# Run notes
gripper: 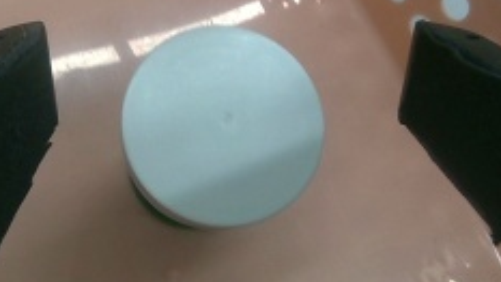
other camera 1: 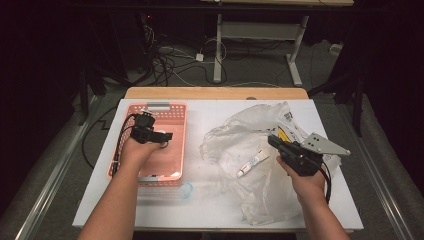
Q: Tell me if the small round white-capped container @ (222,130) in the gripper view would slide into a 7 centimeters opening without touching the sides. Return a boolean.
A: true
